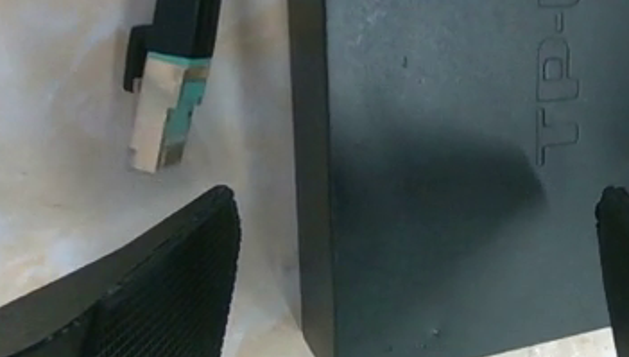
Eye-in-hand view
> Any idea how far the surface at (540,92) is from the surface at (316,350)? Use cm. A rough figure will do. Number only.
7
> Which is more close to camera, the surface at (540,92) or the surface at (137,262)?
surface at (137,262)
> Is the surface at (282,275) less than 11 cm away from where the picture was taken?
nope
